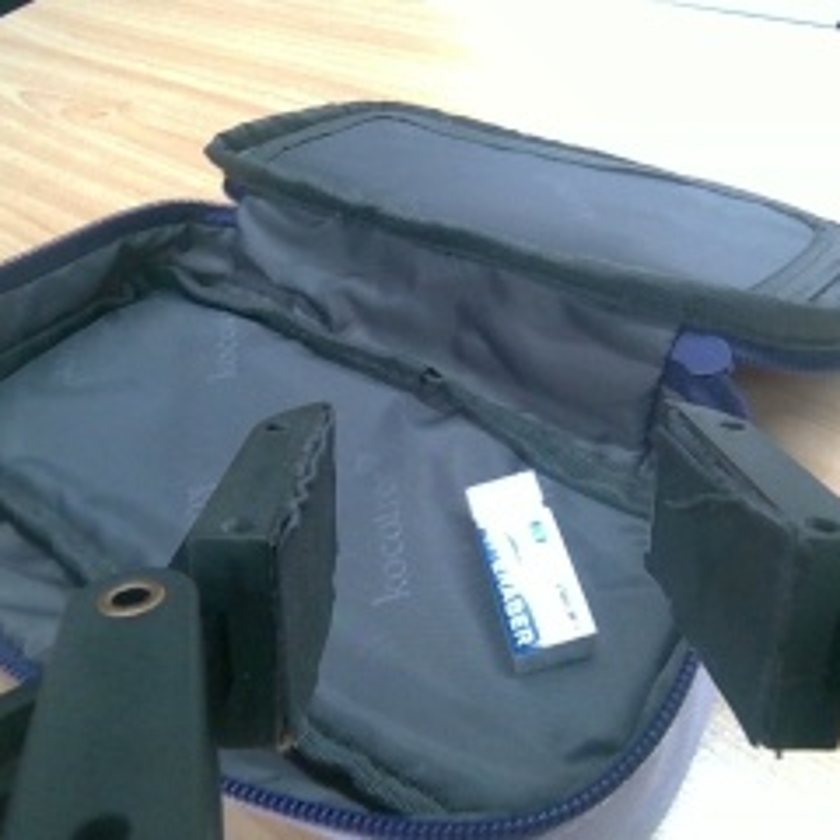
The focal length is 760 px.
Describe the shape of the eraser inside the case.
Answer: A rectangular block.
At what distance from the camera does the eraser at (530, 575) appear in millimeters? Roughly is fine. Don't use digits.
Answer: One hundred sixty-four millimetres.
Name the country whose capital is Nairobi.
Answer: Nairobi is the capital of Kenya.
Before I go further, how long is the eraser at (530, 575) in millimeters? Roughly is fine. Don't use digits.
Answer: Forty-four millimetres.
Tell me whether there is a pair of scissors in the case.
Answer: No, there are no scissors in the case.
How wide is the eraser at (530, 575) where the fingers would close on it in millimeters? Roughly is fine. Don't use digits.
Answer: Seventeen millimetres.
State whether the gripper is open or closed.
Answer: It is open.
